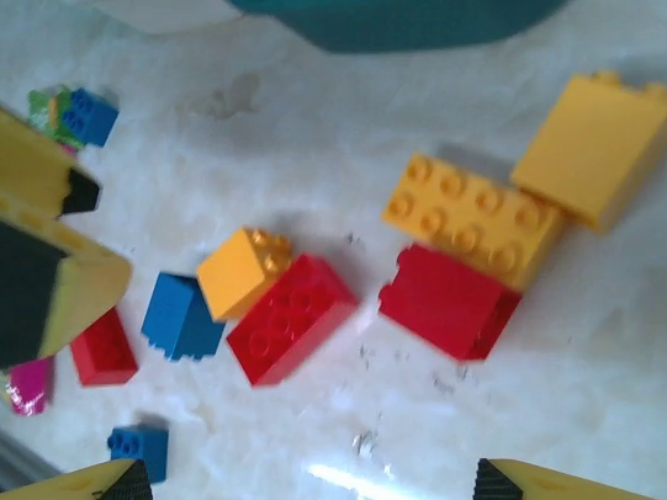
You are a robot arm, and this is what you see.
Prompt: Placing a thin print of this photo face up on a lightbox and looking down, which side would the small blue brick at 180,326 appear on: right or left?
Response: left

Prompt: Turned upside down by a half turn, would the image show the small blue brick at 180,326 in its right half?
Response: yes

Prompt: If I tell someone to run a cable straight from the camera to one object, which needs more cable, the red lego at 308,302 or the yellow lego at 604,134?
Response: the red lego

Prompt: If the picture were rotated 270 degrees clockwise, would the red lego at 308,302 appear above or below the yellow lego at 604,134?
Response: below

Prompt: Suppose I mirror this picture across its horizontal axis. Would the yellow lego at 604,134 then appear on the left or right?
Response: right

